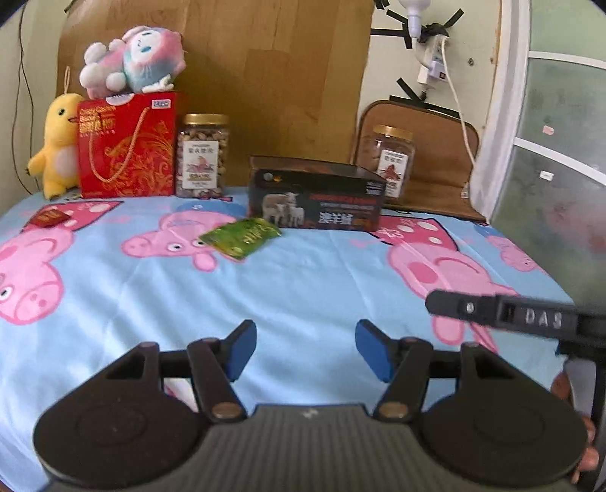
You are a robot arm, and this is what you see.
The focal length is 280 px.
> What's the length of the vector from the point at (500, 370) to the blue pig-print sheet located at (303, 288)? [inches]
8.7 inches
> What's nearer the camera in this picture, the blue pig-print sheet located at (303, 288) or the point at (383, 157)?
the blue pig-print sheet located at (303, 288)
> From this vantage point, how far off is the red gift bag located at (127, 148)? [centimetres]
39.4 centimetres
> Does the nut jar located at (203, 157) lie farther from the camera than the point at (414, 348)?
yes
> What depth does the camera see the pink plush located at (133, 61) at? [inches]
12.8 inches
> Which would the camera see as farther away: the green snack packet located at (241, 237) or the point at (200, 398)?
the green snack packet located at (241, 237)
